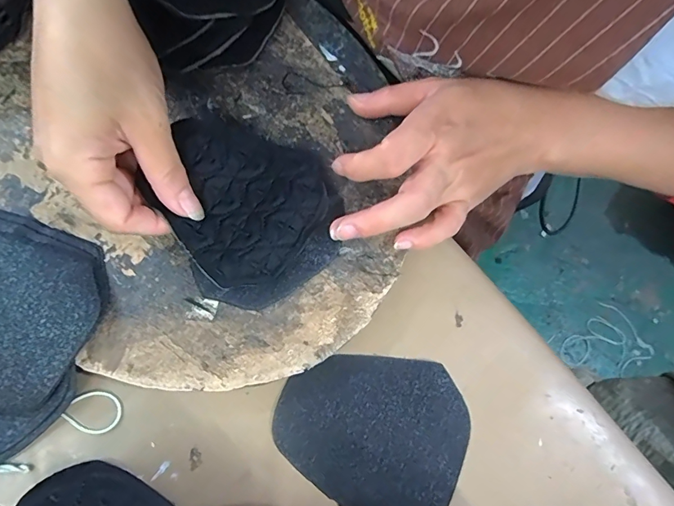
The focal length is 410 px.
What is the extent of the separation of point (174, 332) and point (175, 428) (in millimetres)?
56

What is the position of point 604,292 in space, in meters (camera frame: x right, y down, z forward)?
(0.662, 0.102, 1.061)

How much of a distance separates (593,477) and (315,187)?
239 mm

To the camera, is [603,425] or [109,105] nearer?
[109,105]

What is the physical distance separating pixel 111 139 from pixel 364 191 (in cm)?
14.6

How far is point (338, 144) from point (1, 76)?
227 millimetres

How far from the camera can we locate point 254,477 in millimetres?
224

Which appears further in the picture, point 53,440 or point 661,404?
point 661,404

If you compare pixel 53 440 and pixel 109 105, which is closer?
pixel 109 105

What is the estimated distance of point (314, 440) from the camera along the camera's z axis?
0.232 meters

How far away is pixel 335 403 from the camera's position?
24.0 centimetres

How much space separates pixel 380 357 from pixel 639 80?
0.639 ft

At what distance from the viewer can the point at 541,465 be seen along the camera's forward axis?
0.240 m

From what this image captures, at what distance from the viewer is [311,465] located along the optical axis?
227 mm

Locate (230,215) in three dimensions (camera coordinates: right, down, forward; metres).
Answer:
(-0.065, -0.022, 0.250)

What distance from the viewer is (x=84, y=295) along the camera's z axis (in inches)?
8.78

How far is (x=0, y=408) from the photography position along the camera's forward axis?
0.210 metres

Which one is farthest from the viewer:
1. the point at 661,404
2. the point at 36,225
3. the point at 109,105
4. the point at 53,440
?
the point at 661,404

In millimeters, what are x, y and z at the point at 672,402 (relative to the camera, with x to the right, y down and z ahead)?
(503, 226, 632)

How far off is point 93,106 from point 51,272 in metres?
0.098

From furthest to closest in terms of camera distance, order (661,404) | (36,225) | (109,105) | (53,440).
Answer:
(661,404) → (36,225) → (53,440) → (109,105)

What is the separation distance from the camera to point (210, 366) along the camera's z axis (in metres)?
0.228

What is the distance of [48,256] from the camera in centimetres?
22.9
